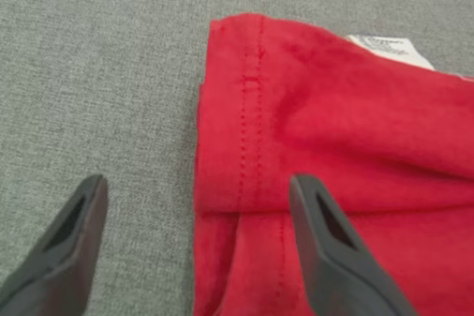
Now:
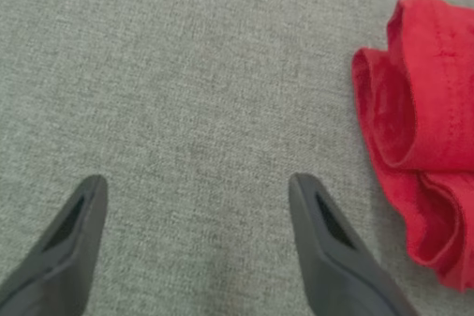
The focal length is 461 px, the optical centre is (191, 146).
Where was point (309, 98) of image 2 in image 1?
hidden
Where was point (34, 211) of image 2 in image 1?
hidden
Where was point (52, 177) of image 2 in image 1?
hidden
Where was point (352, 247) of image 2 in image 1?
on the gripper
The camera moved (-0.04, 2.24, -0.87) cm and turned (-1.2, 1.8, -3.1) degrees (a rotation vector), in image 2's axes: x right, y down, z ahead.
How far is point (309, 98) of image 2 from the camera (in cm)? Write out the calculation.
Match in image 1: hidden, so can't triangulate
Depth by eye ≈ 17.6 cm
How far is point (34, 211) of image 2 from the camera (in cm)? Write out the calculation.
Match in image 1: hidden, so can't triangulate
Depth by eye ≈ 13.8 cm
